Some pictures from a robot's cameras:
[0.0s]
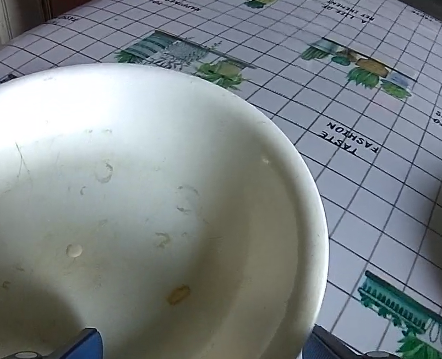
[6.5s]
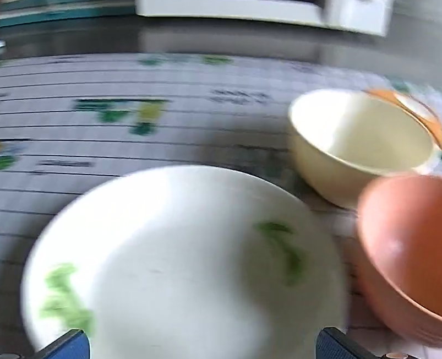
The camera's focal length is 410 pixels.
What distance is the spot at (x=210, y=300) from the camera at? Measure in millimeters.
231

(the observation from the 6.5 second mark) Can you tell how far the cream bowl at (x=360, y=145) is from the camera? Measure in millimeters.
331

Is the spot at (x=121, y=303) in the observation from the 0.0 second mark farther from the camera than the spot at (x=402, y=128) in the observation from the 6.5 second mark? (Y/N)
N.

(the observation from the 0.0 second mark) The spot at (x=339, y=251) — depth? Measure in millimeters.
212

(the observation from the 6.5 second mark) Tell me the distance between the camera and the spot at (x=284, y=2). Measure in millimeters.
661

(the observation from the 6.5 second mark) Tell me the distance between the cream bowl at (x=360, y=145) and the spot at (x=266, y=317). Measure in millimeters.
179

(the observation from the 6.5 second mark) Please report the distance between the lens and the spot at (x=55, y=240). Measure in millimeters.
232

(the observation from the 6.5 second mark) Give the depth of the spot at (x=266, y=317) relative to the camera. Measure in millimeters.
221

